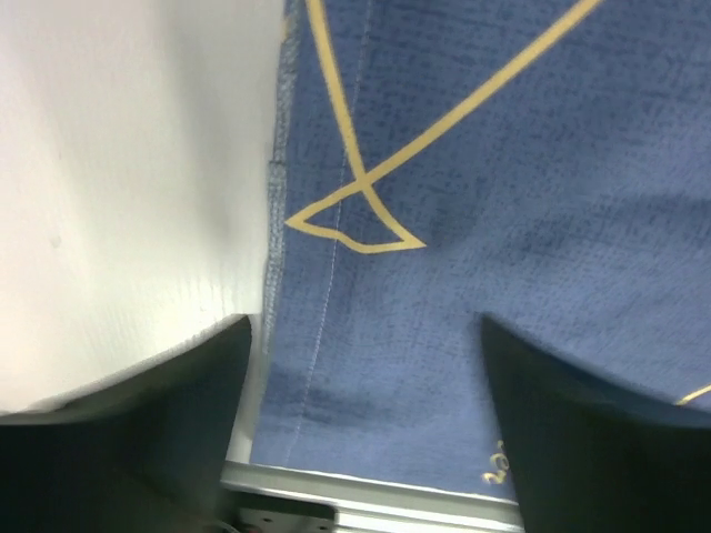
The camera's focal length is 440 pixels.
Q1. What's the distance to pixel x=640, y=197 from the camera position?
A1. 0.143m

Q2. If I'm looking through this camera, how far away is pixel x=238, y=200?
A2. 0.158m

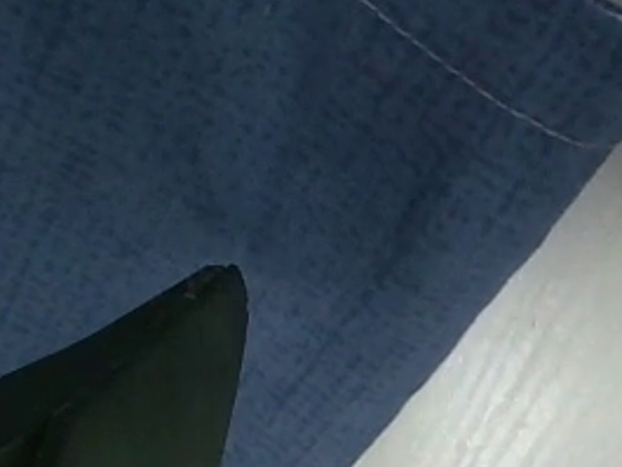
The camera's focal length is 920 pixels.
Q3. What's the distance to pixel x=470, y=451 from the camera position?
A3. 0.182m

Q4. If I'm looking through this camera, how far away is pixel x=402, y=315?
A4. 0.159m

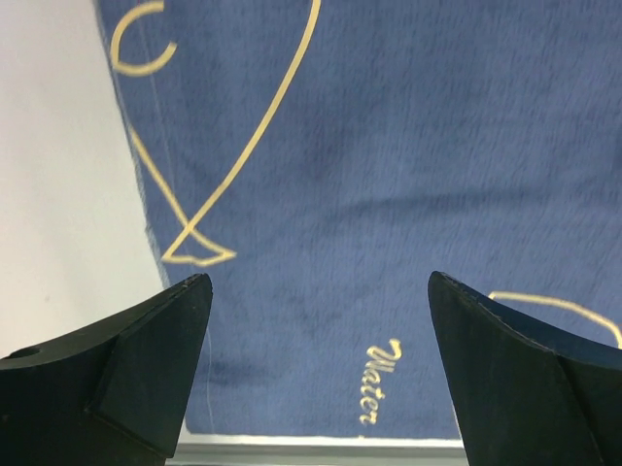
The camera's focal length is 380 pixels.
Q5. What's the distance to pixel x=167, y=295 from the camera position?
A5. 0.117m

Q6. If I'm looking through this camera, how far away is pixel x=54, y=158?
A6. 0.220m

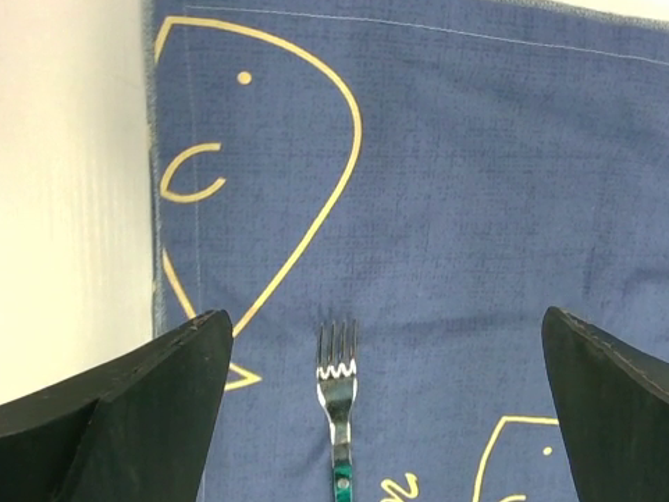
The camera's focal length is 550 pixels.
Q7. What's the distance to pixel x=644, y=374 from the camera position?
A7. 0.091m

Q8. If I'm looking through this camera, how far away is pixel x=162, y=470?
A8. 0.108m

